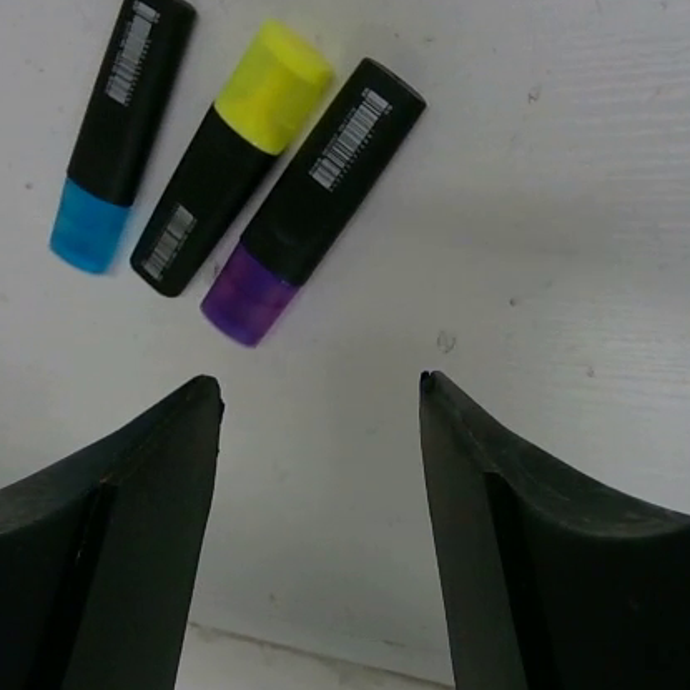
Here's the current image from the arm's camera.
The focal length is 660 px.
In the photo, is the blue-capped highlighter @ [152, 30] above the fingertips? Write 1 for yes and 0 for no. 1.
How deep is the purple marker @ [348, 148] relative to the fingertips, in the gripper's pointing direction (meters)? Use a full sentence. To be level with the purple marker @ [348, 148], the gripper must still advance 0.08 meters.
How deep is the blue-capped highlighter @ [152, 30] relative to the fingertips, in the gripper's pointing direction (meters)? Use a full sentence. To be level with the blue-capped highlighter @ [152, 30], the gripper must still advance 0.12 meters.
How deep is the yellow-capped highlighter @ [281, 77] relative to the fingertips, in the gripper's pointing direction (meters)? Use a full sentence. To be level with the yellow-capped highlighter @ [281, 77], the gripper must still advance 0.10 meters.
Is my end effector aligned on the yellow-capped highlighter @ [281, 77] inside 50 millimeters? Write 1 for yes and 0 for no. 1
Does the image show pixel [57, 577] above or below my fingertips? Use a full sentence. In the image, pixel [57, 577] is below the fingertips.
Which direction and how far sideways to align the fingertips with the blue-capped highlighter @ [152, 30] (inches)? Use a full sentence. For the fingers to line up with the blue-capped highlighter @ [152, 30], the hand should shift 2 inches to the left.
